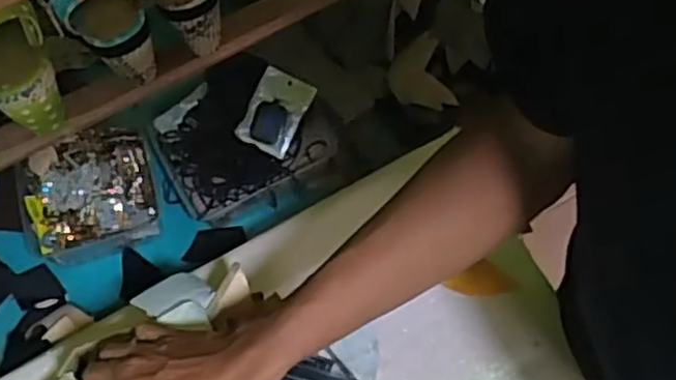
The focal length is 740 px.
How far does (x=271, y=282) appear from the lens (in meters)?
0.737

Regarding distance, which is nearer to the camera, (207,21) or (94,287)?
(207,21)

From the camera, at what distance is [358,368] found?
0.732 meters

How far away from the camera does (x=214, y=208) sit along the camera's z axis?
872 millimetres

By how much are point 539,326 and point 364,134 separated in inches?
12.64

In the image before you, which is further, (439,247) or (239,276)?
(239,276)

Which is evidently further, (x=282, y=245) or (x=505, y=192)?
(x=282, y=245)

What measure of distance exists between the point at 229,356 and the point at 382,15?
2.200 feet

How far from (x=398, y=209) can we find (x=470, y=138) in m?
0.069

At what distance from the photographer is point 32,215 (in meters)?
0.862

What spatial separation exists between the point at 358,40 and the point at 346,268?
63.0 cm

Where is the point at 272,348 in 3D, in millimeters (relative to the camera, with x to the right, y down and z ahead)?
(-43, 105, 487)

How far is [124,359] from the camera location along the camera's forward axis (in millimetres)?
515

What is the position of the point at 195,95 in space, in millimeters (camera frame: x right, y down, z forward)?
(-184, -121, 935)

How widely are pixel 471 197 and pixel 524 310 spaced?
0.959 ft

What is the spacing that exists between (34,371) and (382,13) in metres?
0.651

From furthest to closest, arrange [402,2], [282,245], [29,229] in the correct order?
[402,2], [29,229], [282,245]

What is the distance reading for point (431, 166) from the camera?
1.670 feet

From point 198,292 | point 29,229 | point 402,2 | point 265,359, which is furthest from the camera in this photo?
point 402,2

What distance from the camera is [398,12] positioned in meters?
1.026

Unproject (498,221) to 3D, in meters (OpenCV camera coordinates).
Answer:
(0.108, 0.021, 0.501)

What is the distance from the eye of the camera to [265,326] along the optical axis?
0.502 metres

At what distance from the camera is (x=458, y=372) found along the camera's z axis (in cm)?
73.4
